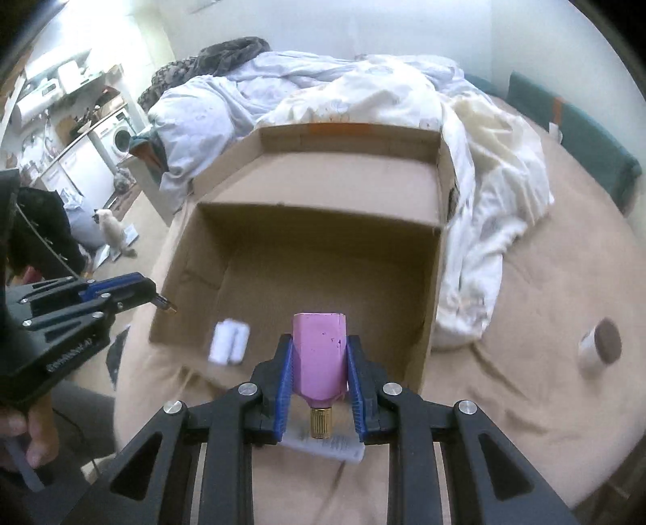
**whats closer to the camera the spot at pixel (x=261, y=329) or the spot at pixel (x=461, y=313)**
spot at pixel (x=461, y=313)

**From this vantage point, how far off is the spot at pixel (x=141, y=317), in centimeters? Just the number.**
36.0

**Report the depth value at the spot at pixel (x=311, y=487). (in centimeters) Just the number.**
20.0

